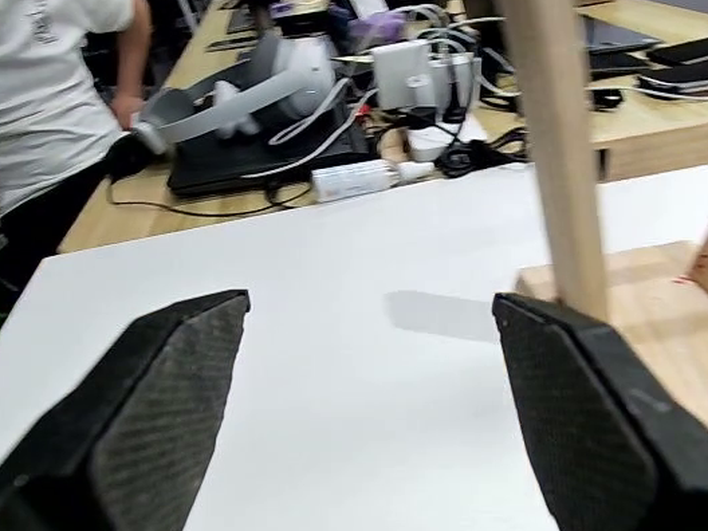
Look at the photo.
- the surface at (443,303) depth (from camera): 13.4 in
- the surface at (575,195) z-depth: 6.9 in
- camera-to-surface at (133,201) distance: 23.3 in
